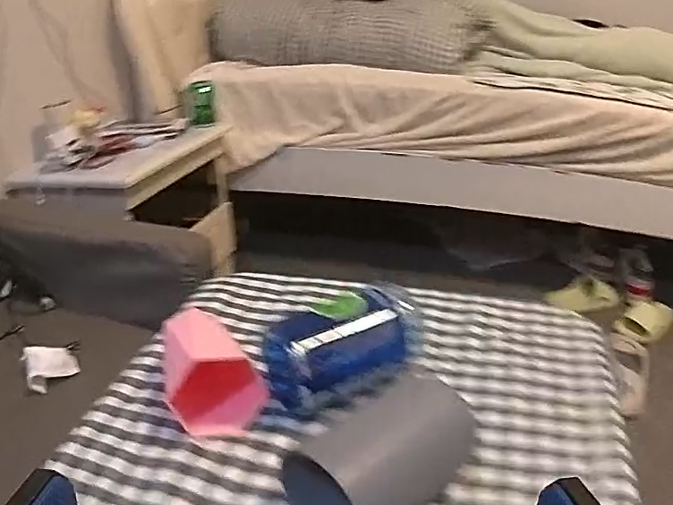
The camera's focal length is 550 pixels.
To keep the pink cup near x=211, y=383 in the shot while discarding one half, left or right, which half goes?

right

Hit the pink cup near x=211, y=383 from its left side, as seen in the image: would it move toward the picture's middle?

yes

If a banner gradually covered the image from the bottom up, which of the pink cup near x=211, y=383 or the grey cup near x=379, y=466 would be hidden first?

the grey cup

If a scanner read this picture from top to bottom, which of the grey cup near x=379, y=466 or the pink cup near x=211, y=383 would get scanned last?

the grey cup

